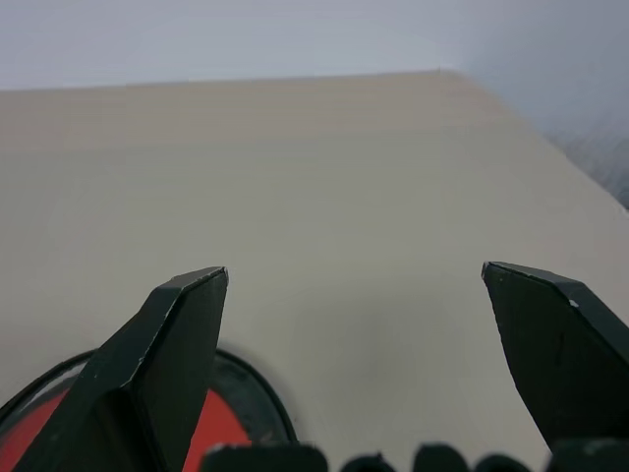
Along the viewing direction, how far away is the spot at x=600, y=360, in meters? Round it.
0.06
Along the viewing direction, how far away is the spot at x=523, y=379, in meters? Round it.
0.08
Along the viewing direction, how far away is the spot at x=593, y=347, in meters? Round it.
0.06
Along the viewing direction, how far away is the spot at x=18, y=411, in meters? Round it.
0.20
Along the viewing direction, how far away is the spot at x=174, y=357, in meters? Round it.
0.07
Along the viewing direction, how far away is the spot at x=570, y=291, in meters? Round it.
0.07
